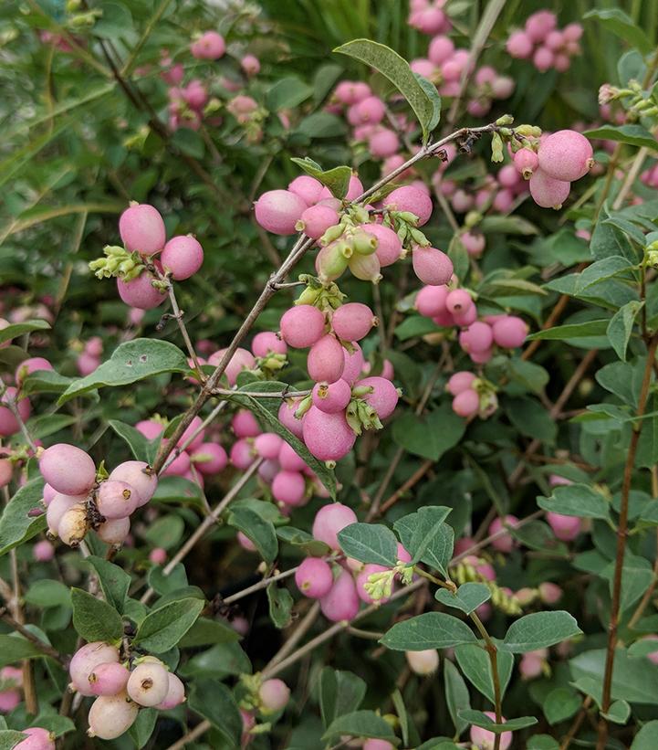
[INFO] estimated depth of the snowberry fruit at (67, 469): 22.8 centimetres
[INFO] point (331, 343) range from camera: 21.8 centimetres
[INFO] estimated 3D distance, the green leaf at (129, 364) to the pale pink berry at (89, 663): 6.2 centimetres
[INFO] Euclidean point (331, 343)–the snowberry fruit at (67, 469): 6.0 centimetres
[INFO] the green leaf at (129, 364) z distance from camera: 23.4 centimetres
[INFO] camera depth of the pale pink berry at (89, 663): 23.2 centimetres
[INFO] the berry cluster at (120, 687) depth (from camera): 22.9 centimetres
